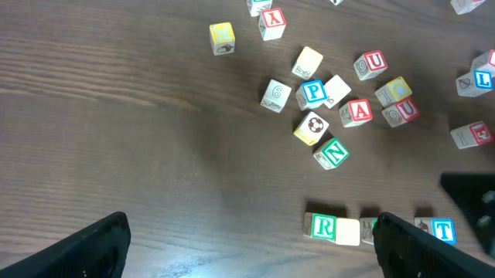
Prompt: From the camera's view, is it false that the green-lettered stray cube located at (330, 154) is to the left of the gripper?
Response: yes

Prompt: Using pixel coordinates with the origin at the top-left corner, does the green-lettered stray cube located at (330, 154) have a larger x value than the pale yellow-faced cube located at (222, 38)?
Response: yes

